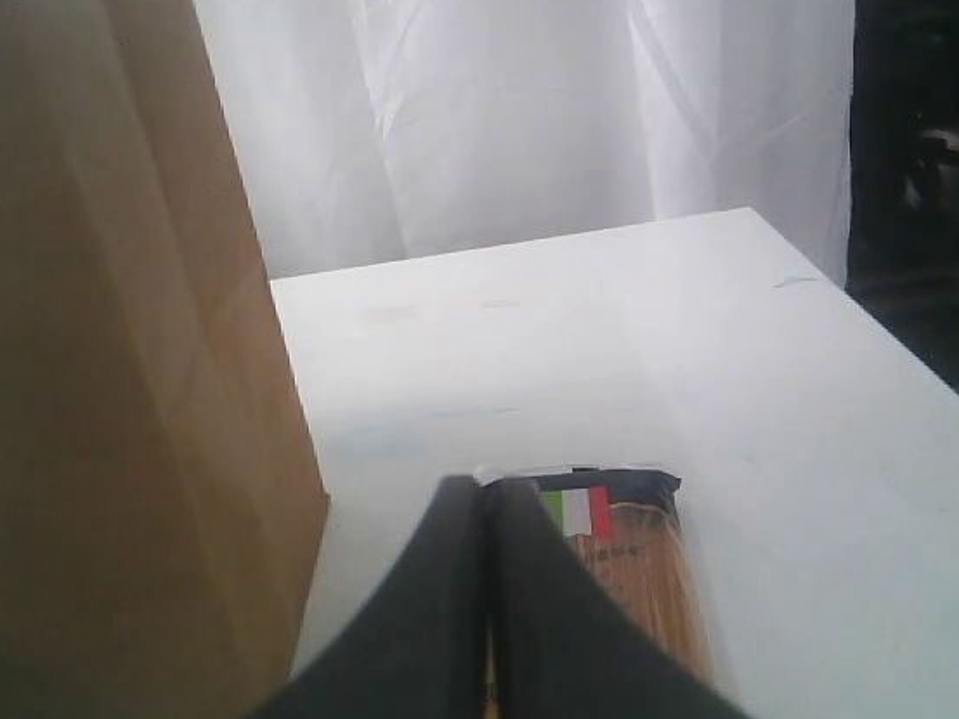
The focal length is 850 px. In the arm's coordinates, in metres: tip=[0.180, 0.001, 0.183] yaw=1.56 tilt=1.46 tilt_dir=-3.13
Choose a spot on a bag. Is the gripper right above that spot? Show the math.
Bag: at (125, 505)
Where the gripper would land: below the picture
Error right in the picture ≈ -0.119 m
Error up in the picture ≈ 0.119 m
Picture right, in the arm's axes = (cos(yaw), sin(yaw)) = (cos(1.56), sin(1.56)) = (0.011, 1.000)
Picture up, in the arm's axes = (-sin(yaw), cos(yaw)) = (-1.000, 0.011)
Move = error right × picture right + error up × picture up = -0.119 × (0.011, 1.000) + 0.119 × (-1.000, 0.011) = (-0.120, -0.118) m
New position = tip + move = (0.180, 0.001) + (-0.120, -0.118) = (0.060, -0.117) m
Length of the move = √((-0.120)² + (-0.118)²) = 0.168 m
Lined up (within 0.02 m)? 0.168 ≥ 0.02, so no
